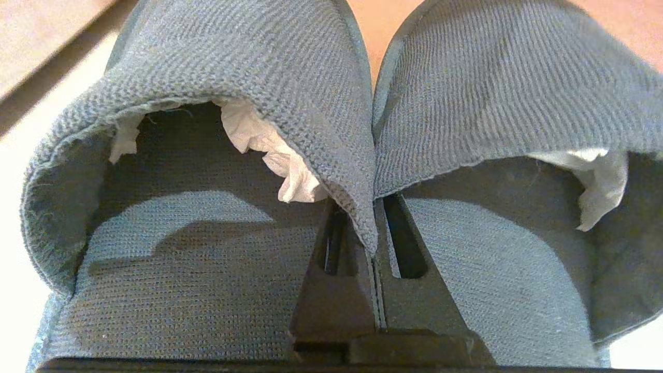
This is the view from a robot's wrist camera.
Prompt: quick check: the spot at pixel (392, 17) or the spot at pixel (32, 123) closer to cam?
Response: The spot at pixel (32, 123).

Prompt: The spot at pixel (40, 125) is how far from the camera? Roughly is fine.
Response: Roughly 19cm.

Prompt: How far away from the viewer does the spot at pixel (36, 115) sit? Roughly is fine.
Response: Roughly 19cm.

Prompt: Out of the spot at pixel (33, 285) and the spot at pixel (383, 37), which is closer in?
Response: The spot at pixel (33, 285).

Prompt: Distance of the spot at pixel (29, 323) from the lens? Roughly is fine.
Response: Roughly 16cm.

